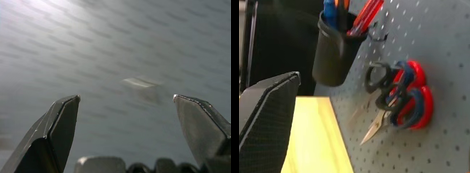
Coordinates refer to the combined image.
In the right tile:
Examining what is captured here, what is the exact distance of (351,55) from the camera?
0.457 metres

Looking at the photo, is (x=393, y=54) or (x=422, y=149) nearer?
(x=422, y=149)

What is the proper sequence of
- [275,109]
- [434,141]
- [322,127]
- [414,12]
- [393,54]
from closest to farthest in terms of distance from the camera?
[275,109], [434,141], [414,12], [393,54], [322,127]

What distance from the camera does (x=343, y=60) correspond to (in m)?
0.455

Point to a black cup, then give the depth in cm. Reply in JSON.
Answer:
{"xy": [334, 55], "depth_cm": 44.3}

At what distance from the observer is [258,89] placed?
0.085 m

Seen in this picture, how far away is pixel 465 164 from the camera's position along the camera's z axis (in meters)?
0.284

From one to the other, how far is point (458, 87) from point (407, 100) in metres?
0.070

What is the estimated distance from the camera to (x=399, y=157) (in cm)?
40.1

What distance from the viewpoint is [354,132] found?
56.2 centimetres

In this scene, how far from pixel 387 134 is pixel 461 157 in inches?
6.14

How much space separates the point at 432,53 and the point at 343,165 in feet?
1.058

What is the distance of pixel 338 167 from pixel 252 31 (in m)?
0.501

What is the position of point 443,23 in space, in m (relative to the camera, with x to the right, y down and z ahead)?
(0.103, -0.073, 0.314)

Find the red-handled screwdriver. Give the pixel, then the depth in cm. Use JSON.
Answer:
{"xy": [367, 15], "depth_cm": 41.0}

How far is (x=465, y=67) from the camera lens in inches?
11.09

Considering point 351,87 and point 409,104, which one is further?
point 351,87

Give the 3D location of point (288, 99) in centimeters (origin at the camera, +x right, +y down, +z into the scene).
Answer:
(-2.2, 0.4, 9.7)

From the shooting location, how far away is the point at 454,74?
0.298 meters
